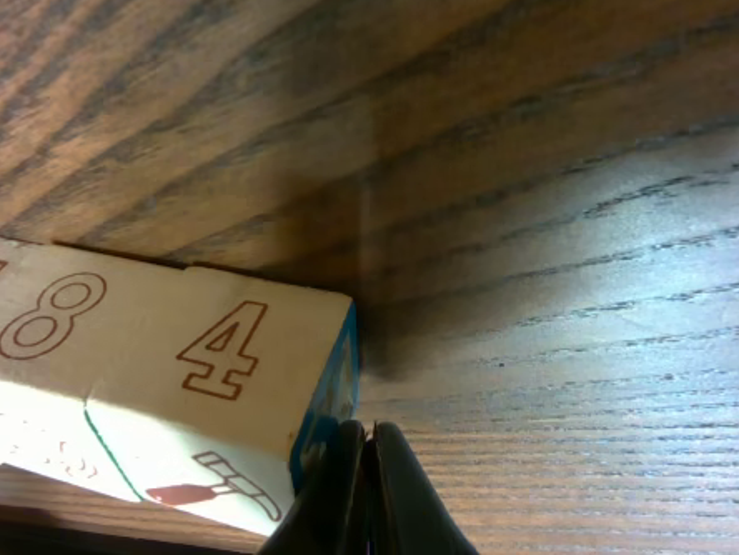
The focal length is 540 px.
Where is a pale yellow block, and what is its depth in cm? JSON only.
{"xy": [197, 404], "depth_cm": 7.6}
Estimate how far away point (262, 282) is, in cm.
9.1
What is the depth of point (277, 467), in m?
0.07
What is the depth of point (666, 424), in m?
0.09
